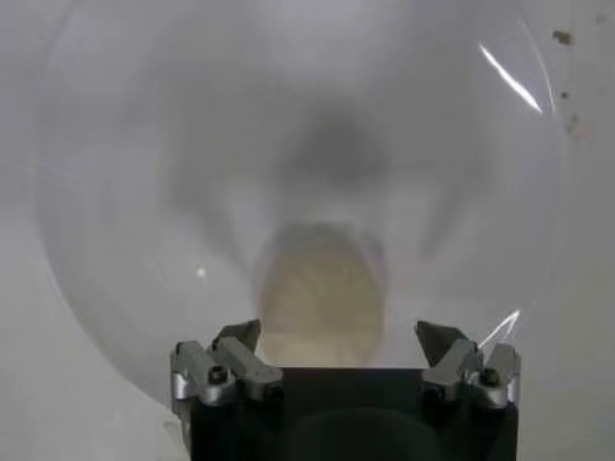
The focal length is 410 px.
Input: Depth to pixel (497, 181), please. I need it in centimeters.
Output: 27.0 cm
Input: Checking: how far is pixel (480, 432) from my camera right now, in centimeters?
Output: 13.2 cm
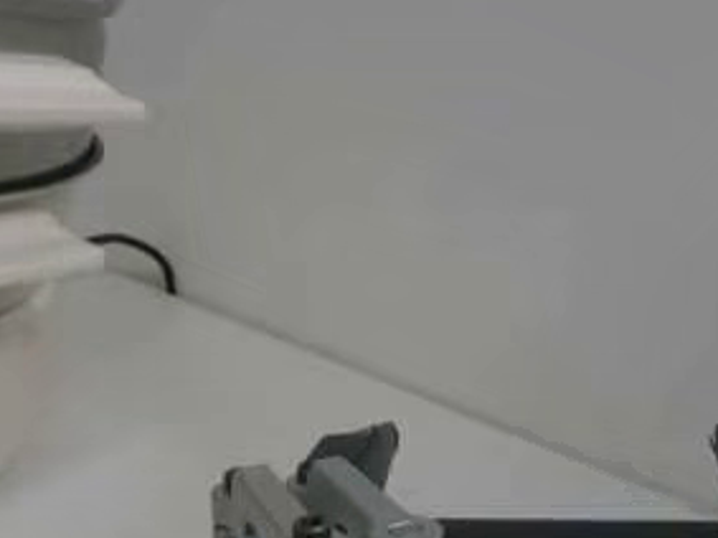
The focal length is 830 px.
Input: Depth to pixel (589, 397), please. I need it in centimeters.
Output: 53.0 cm
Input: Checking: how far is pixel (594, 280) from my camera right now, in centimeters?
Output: 51.3 cm
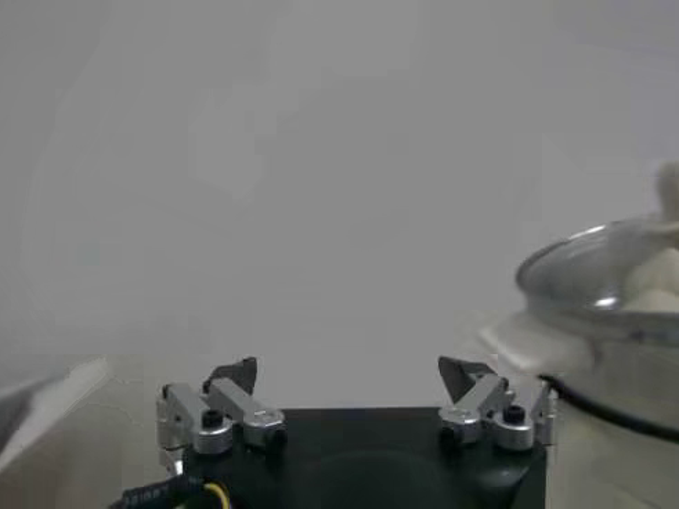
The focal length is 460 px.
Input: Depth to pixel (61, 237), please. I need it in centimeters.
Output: 60.9 cm
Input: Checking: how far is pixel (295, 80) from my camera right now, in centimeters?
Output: 58.8 cm
